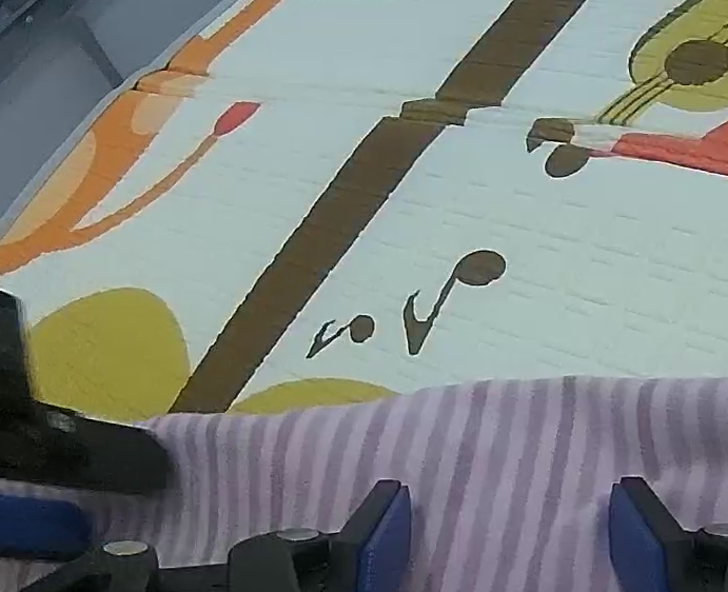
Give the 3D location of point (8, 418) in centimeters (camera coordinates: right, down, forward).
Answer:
(-8.1, 2.7, 16.3)

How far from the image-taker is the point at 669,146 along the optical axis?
0.756 feet

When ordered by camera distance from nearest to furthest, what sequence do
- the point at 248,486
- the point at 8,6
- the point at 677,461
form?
the point at 677,461 → the point at 248,486 → the point at 8,6

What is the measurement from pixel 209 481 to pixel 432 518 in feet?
0.181

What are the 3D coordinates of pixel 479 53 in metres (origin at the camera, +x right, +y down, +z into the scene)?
(0.046, -0.102, 0.318)

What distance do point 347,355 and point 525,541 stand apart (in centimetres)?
8.4

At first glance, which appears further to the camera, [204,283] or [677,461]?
[204,283]

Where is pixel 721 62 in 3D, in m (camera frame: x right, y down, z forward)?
(0.128, -0.087, 0.258)

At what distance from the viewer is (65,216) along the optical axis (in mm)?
362

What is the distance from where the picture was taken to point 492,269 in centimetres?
22.3

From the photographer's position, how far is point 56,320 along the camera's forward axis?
310 millimetres

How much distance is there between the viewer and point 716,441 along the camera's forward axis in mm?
150

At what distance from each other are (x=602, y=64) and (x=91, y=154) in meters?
0.257

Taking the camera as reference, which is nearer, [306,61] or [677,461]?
[677,461]

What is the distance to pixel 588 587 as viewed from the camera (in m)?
0.148

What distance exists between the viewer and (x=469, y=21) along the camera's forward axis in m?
0.337

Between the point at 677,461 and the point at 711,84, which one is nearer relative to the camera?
the point at 677,461

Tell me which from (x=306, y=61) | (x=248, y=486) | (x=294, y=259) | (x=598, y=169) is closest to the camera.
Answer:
(x=248, y=486)

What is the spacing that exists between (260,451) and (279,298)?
83mm

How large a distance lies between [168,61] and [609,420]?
0.356 meters

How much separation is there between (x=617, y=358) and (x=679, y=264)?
33mm

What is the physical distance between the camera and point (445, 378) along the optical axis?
0.206 meters

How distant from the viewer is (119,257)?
0.314 meters
